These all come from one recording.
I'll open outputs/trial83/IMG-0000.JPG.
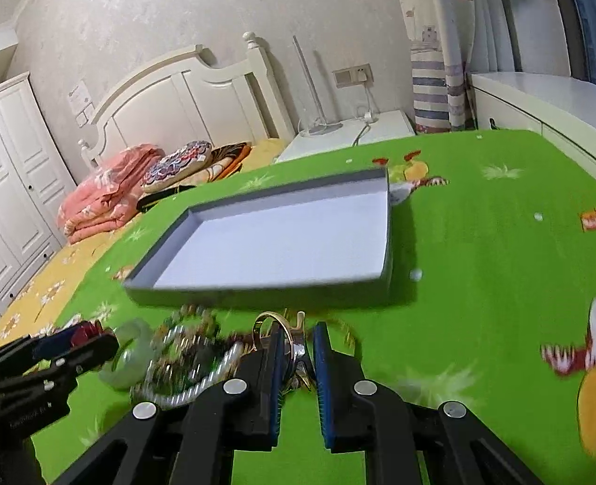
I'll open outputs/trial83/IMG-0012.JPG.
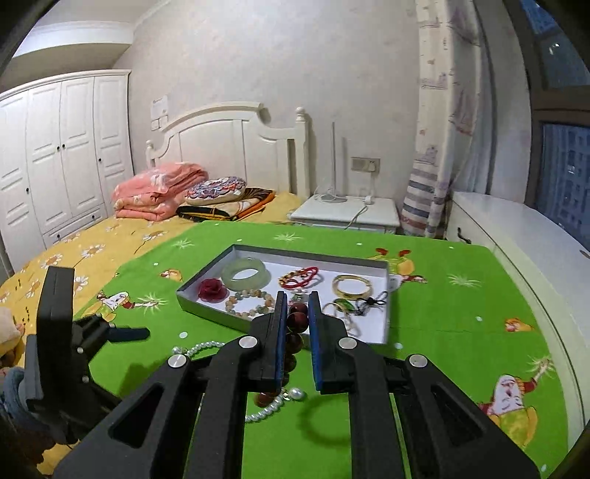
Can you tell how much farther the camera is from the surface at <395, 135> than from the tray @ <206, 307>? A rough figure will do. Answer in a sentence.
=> The surface at <395, 135> sits 85 centimetres further back.
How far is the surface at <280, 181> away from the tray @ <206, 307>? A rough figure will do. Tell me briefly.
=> About 127 centimetres apart.
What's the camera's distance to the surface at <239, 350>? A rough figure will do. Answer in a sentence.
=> That's 7 centimetres.
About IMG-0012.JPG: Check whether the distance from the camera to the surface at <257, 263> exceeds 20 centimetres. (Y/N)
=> Y
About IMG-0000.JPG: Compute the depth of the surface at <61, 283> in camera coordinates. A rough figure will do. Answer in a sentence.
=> It's about 99 centimetres away.
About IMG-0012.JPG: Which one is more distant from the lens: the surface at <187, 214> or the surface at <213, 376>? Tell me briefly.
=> Looks like the surface at <187, 214>.
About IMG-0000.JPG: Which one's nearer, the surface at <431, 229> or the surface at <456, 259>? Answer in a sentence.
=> The surface at <456, 259> is in front.
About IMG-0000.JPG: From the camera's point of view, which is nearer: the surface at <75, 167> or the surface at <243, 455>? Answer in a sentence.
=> Pretty sure it's the surface at <243, 455>.
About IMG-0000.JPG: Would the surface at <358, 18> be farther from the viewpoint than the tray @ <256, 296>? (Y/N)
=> Y
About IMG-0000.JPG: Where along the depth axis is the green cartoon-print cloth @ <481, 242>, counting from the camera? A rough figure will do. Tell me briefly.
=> About 21 centimetres from the camera.
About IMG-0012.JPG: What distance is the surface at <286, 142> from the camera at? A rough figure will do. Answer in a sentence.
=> The surface at <286, 142> sits about 131 centimetres away.
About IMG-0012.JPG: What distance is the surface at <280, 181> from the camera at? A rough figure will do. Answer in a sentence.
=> It's 144 centimetres away.
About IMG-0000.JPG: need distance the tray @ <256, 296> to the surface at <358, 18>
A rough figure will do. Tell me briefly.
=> roughly 129 centimetres
